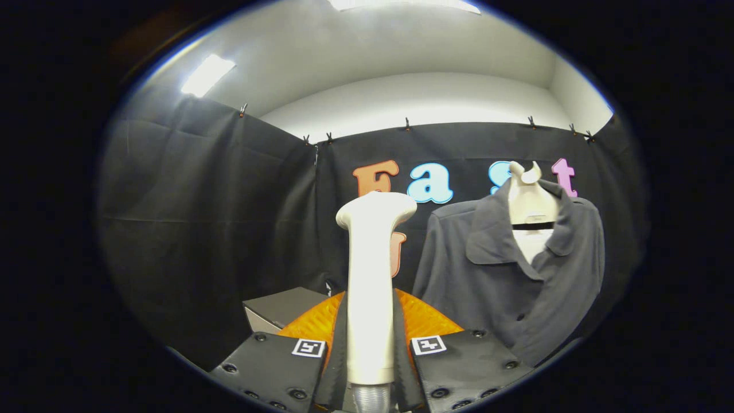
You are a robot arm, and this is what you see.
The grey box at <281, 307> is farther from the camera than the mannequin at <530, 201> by 251 mm.
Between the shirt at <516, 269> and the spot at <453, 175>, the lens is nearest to the shirt at <516, 269>.
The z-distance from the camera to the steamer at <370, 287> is 115 mm.
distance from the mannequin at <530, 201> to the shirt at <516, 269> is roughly 149 mm
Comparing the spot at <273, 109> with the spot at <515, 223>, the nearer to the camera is the spot at <515, 223>.
